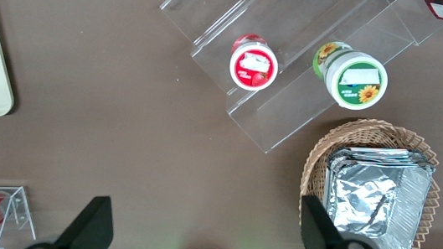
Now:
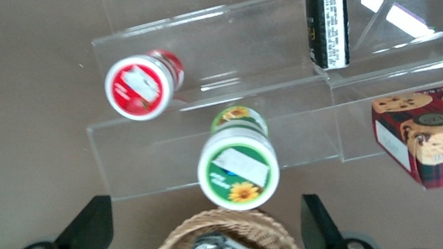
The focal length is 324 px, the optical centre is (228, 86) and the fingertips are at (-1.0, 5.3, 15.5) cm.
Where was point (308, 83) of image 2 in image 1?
[367, 2]
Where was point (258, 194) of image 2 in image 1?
[377, 89]
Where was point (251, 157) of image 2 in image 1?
[363, 68]
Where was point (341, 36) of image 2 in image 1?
out of view
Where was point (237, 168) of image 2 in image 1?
[357, 80]
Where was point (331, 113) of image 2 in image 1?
[387, 16]
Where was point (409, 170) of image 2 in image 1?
out of view
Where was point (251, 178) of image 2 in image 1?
[369, 81]
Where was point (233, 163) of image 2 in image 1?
[353, 78]
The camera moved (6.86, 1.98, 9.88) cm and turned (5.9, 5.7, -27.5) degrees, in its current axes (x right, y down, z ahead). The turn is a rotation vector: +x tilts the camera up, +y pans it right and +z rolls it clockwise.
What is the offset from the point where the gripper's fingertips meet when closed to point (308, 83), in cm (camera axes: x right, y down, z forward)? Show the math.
Match in image 1: (367, 2)
Lens distortion: small
With the camera's turn undone = (367, 2) rotated by (-5.9, -5.7, 27.5) degrees = (344, 100)
Shift in x = 344 − 308 = 36 px
Pixels from centre = 344 − 228 = 116 px
Depth = (focal length × move right − pixels from centre × move ahead) ÷ shift = (324 × 6.86 − 116 × 9.88) ÷ 36 = (2222.64 − 1146.08) ÷ 36 = 1076.56 ÷ 36 = 29.9 cm
Right of the camera = (x − centre x) × depth ÷ focal length = (308 − 228) × 29.9 ÷ 324 = 7.4 cm
Down from the camera = (y − centre y) × depth ÷ focal length = (83 − 86) × 29.9 ÷ 324 = -0.3 cm
Offset = (right, down, depth) − fingertips = (7.4, -0.3, 29.9) − (-1.0, 5.3, 15.5) = (8.4, -5.6, 14.4) cm
If I closed now, would that point be between the fingertips? no
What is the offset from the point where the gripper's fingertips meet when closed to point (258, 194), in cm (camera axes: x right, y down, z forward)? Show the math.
Match in image 1: (377, 89)
Lens distortion: small
With the camera's turn undone = (377, 89) rotated by (-5.9, -5.7, 27.5) degrees = (317, 180)
Shift in x = 317 − 258 = 59 px
Pixels from centre = 317 − 228 = 89 px
Depth = (focal length × move right − pixels from centre × move ahead) ÷ shift = (324 × 6.86 − 89 × 9.88) ÷ 59 = (2222.64 − 879.32) ÷ 59 = 1343.32 ÷ 59 = 22.8 cm
Right of the camera = (x − centre x) × depth ÷ focal length = (258 − 228) × 22.8 ÷ 324 = 2.1 cm
Down from the camera = (y − centre y) × depth ÷ focal length = (194 − 86) × 22.8 ÷ 324 = 7.6 cm
Offset = (right, down, depth) − fingertips = (2.1, 7.6, 22.8) − (-1.0, 5.3, 15.5) = (3.1, 2.3, 7.3) cm
If I closed now, would that point be between the fingertips? no
